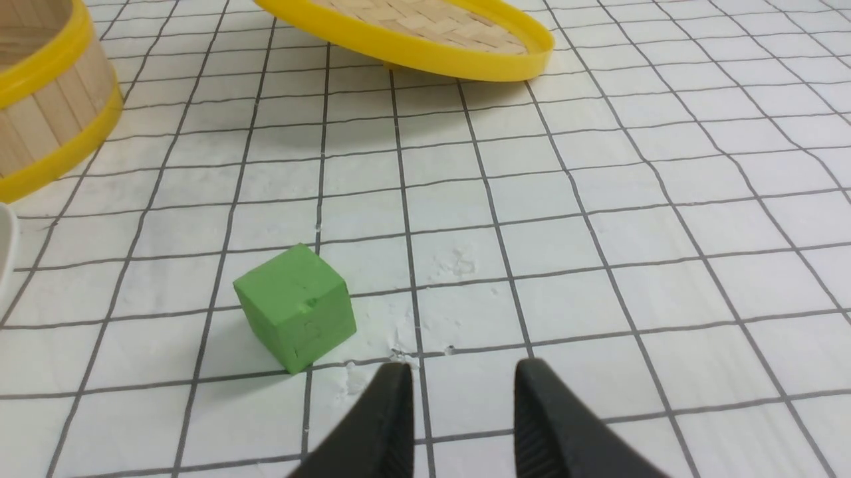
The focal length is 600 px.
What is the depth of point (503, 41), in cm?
46.8
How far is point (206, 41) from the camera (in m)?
0.502
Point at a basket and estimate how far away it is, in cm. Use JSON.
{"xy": [60, 93], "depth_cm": 35.6}
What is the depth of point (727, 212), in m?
0.320
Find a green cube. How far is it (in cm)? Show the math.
Location: (294, 291)
Endpoints: (267, 262), (330, 350)
Span in pixels = sqrt((330 - 267)^2 + (350 - 262)^2) = 108 px
Real span ≈ 4.6 cm
Distance from the camera = focal length * real span / span in pixels = 600 * 4.6 / 108 = 25.6 cm
